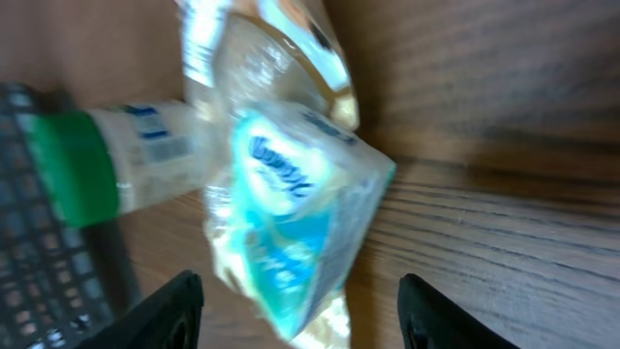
The range from the camera to the teal packet at pixel 292,213 is 9.8 cm.
In the wrist camera view, aligning the jaws with the teal packet at pixel 292,213 takes a move of 0.5 cm left and 1.9 cm up.
